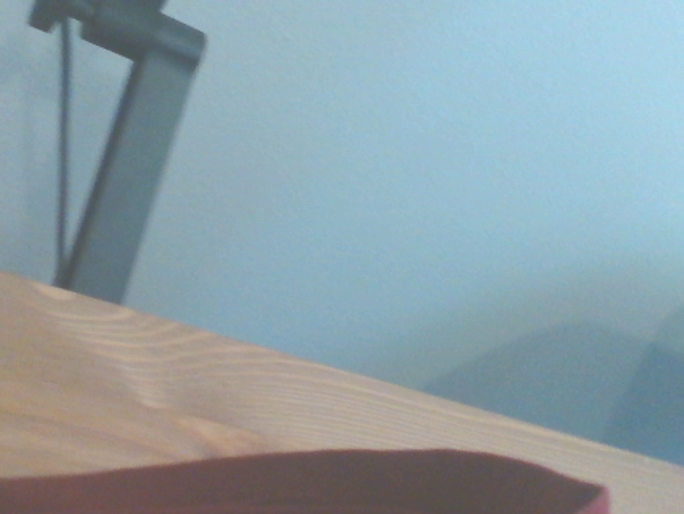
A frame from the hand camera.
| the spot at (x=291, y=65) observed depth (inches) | 22.4 |
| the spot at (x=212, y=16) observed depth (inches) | 21.3 |
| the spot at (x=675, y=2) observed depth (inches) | 22.3 |
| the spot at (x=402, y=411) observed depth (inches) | 16.4 |
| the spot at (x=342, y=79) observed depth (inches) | 22.9 |
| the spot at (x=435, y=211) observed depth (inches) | 26.3 |
